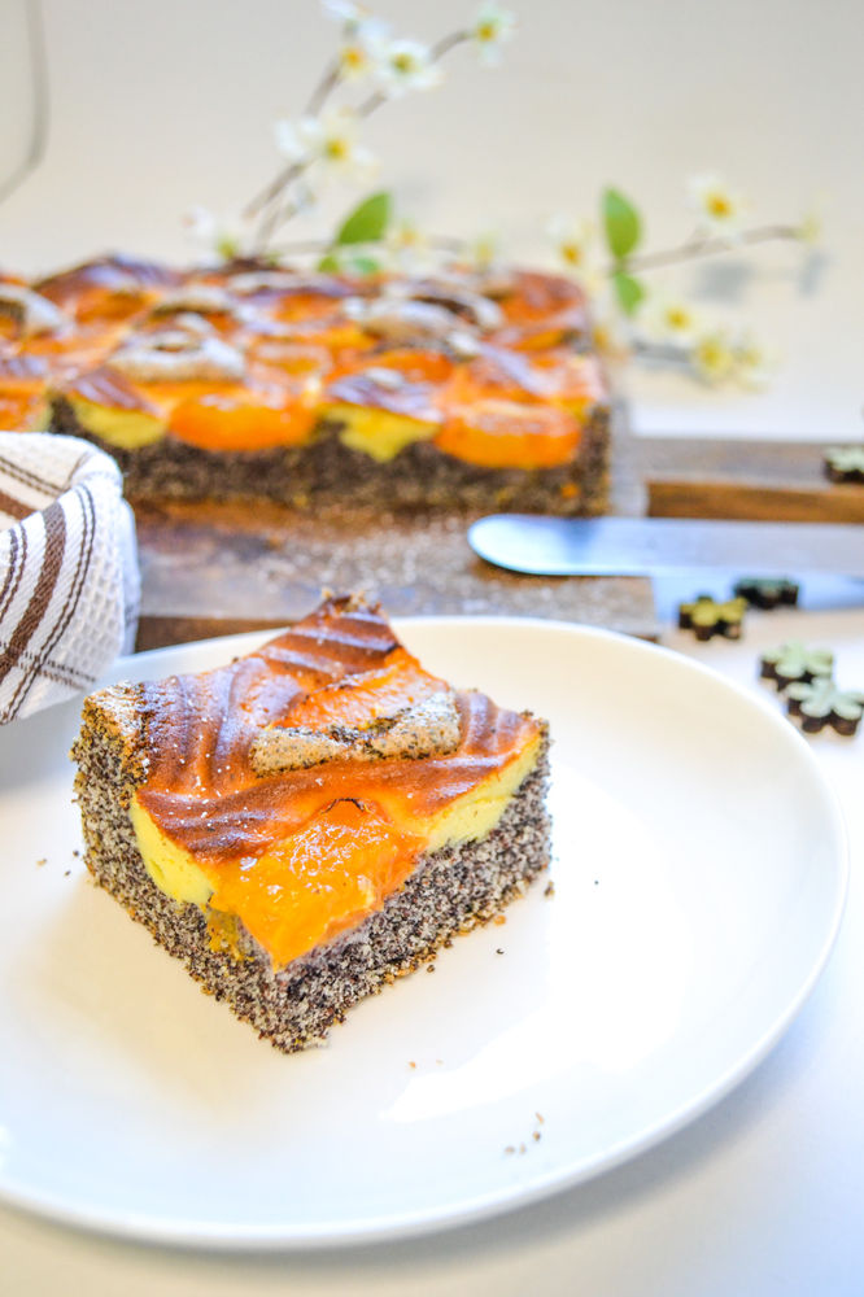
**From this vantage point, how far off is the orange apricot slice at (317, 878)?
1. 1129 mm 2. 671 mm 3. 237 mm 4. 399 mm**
4.

